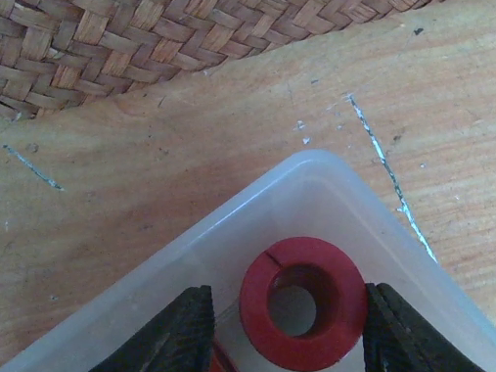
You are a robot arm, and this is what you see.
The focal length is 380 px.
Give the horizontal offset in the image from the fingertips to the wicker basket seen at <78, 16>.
The sideways correction needed to align the end effector with the wicker basket seen at <78, 16> is 0.067 meters to the left.
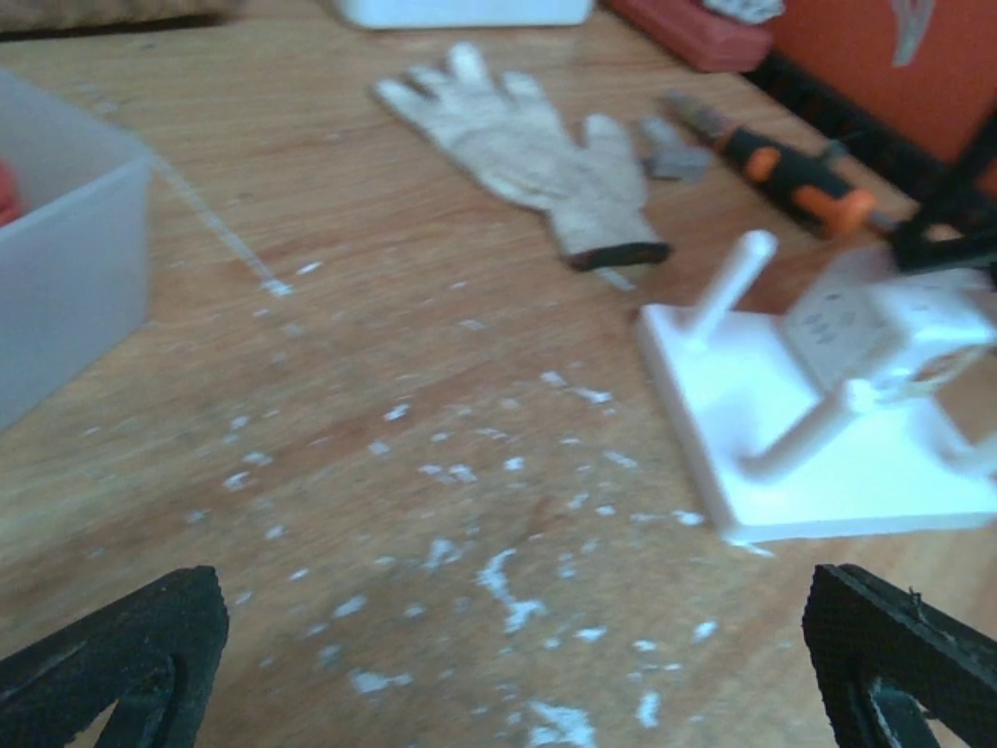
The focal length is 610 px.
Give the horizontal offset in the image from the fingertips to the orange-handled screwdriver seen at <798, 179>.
The sideways correction needed to align the end effector with the orange-handled screwdriver seen at <798, 179> is 0.200 meters to the right.
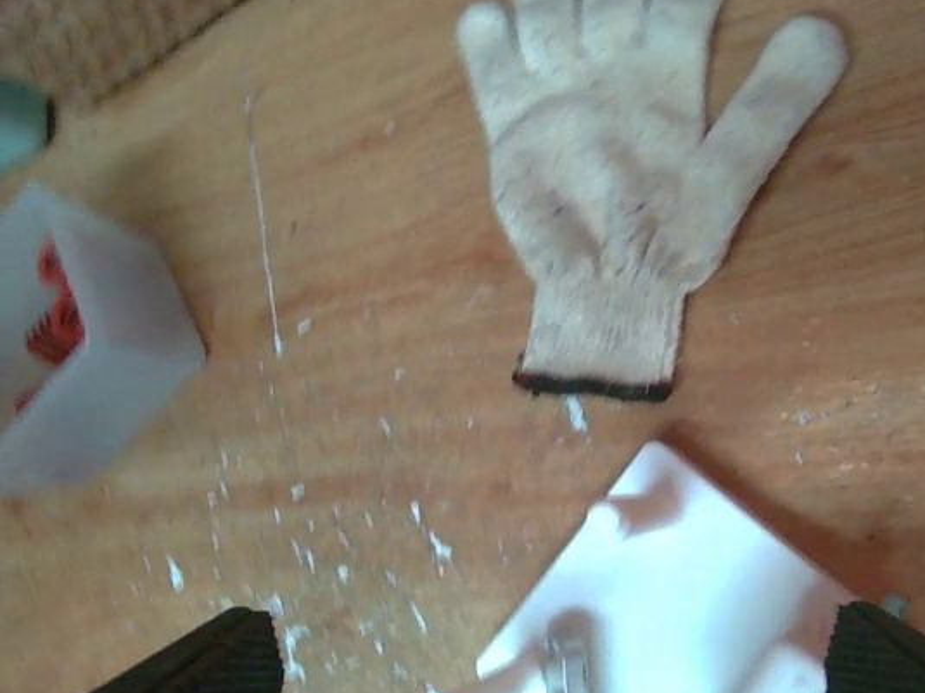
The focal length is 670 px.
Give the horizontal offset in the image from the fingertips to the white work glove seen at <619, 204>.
The sideways correction needed to align the end effector with the white work glove seen at <619, 204> is 0.024 meters to the right.
